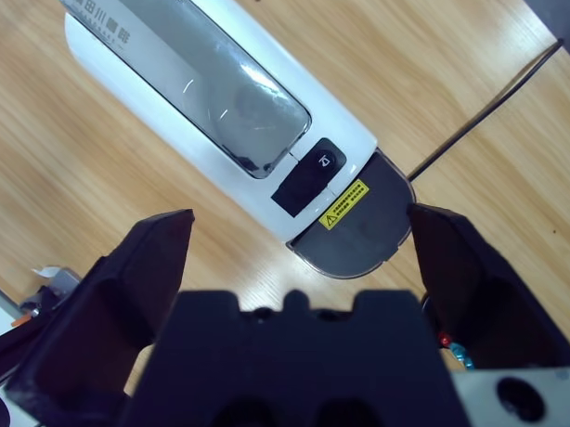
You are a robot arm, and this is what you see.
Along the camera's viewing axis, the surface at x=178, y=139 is 7 inches out.
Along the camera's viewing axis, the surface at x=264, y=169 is 6 inches out.
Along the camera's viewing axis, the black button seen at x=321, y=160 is 6 inches out.
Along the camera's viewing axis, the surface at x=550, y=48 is 14 inches out.
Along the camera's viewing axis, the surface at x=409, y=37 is 14 inches out.
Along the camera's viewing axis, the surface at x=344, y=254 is 9 inches out.
